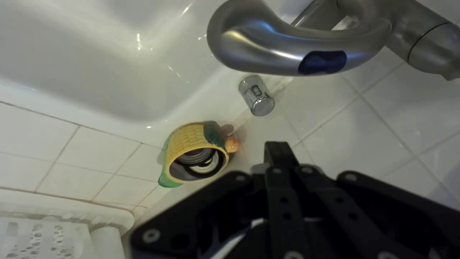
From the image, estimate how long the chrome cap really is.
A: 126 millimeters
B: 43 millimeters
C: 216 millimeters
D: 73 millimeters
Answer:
D
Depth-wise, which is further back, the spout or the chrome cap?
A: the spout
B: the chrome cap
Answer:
B
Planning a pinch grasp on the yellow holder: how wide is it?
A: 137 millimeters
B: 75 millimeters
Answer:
A
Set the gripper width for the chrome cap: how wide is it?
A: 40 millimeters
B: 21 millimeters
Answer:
A
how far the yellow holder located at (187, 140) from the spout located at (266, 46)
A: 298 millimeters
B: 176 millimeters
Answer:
A
